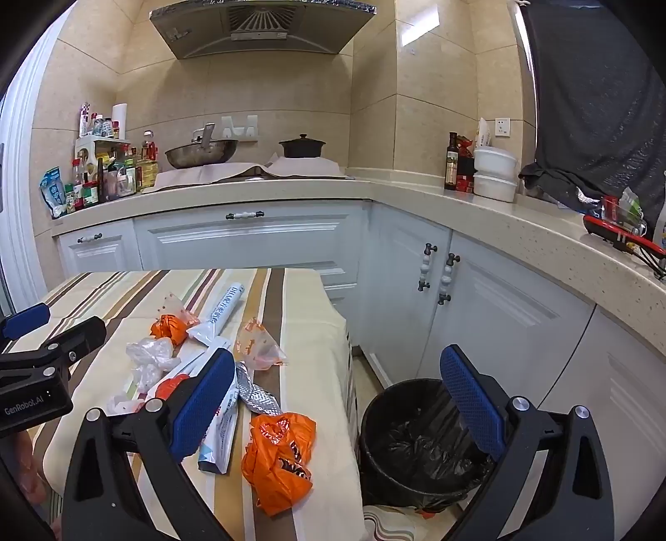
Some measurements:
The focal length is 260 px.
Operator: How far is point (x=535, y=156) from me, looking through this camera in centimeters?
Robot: 73.5 cm
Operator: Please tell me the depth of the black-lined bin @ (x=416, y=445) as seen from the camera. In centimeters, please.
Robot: 43.1 cm
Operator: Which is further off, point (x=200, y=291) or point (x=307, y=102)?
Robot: point (x=307, y=102)
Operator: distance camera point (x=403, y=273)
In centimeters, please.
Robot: 71.0 cm
